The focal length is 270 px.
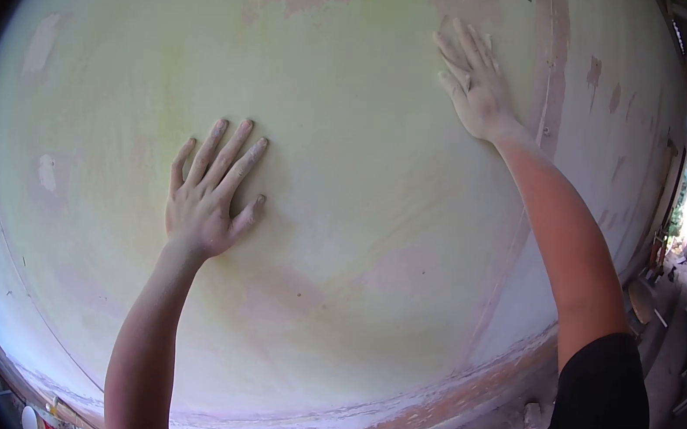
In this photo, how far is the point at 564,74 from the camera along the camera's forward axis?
356 millimetres

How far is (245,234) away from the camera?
1.095 ft

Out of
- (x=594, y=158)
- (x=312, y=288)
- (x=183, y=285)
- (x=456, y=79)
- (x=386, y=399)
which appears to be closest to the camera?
(x=183, y=285)

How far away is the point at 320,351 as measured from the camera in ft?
1.65

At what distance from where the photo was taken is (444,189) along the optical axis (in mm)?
399

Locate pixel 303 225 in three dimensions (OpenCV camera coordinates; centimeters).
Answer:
(-5.6, 1.6, 37.6)

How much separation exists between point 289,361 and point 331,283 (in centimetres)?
22.7

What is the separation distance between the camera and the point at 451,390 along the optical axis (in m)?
0.86

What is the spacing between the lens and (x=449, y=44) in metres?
0.29

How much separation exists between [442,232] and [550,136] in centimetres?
31.6

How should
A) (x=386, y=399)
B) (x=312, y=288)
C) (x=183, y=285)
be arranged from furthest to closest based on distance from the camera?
1. (x=386, y=399)
2. (x=312, y=288)
3. (x=183, y=285)

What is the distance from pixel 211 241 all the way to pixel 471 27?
1.495 ft

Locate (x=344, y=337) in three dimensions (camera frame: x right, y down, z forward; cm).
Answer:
(-0.2, 24.6, 49.7)

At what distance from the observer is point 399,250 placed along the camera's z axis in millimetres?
436

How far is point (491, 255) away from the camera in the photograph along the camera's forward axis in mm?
505

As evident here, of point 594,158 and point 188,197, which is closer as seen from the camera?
point 188,197

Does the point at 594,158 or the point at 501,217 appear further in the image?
the point at 594,158

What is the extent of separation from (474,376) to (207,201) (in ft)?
3.69

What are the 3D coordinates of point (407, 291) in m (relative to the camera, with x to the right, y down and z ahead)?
(0.120, 0.146, 0.484)

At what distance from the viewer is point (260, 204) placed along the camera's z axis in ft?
1.10

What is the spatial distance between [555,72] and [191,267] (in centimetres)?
69.7

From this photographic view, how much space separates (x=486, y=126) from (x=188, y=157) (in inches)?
15.54

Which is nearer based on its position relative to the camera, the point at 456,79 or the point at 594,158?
the point at 456,79
